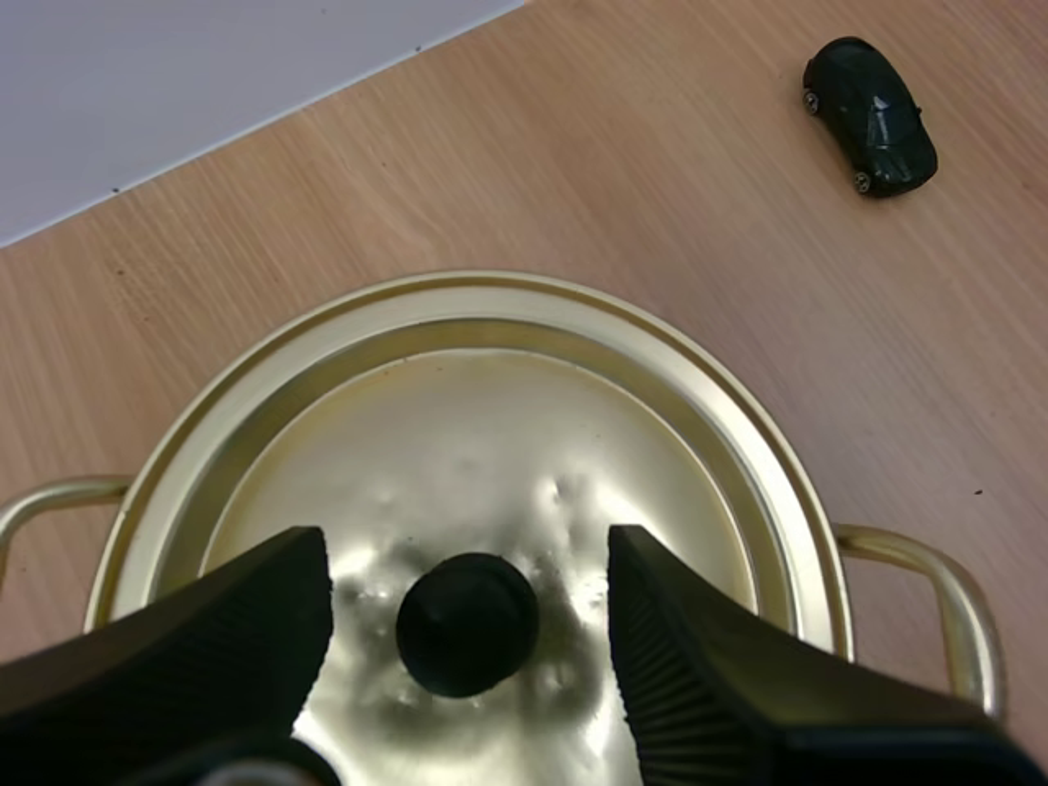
Would you mind estimating how wide the black knob @ (467,621) is? A rough figure will do.
Answer:
I'd put it at 3 cm.
Work out whether the lid @ (492,408) or the loop handle @ (942,590) is the more distant one.
Answer:
The lid is deeper.
How far off is the black knob @ (467,621) from whoever took this picture? A rough figure will do.
Answer:
Close to 12 cm.
